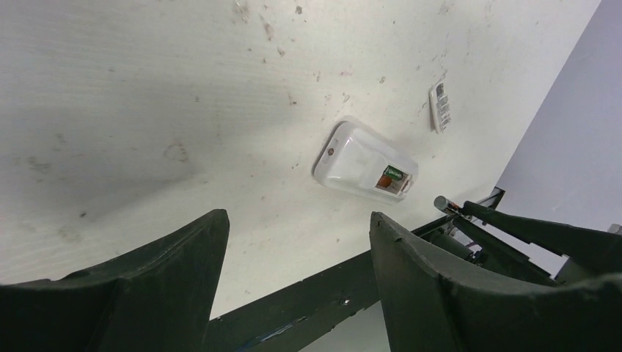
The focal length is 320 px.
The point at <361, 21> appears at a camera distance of 19.3 centimeters.
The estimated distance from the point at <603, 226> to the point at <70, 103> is 77.1 centimeters.
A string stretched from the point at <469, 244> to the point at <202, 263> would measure 45.9 centimeters.
